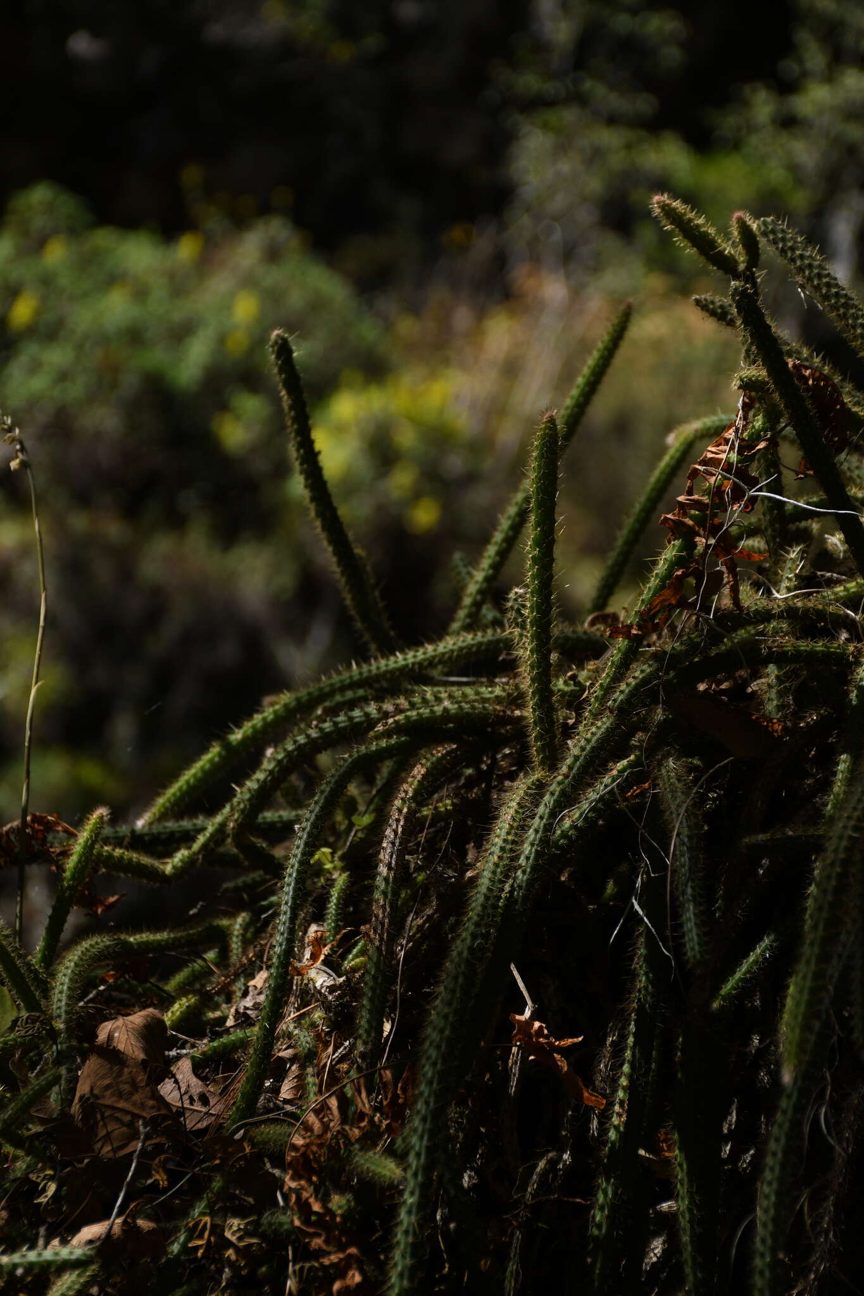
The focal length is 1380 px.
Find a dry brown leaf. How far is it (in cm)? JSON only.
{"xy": [122, 1083], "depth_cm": 72.9}
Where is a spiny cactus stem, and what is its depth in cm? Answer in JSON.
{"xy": [292, 915], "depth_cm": 73.5}
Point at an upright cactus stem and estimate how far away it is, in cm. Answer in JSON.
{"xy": [540, 598], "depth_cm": 76.0}
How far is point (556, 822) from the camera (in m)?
0.723
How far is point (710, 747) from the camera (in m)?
0.793
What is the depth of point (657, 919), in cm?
71.3
